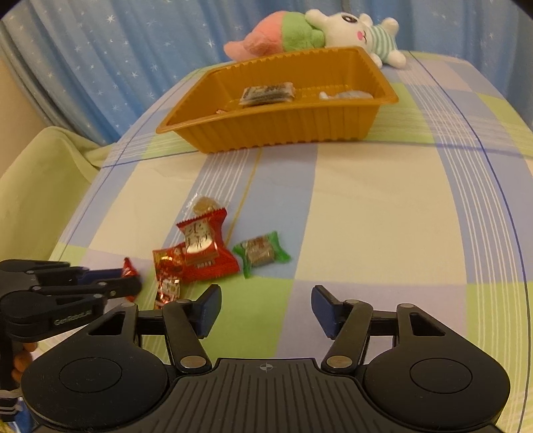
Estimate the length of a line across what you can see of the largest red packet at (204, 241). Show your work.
Physical size ≈ 5.9 cm
Endpoints: (199, 216), (212, 279)
Size in pixels = √((212 − 199)² + (279 − 216)²) = 64 px
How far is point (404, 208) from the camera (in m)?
0.205
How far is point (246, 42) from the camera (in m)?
0.360
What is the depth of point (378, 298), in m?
0.170
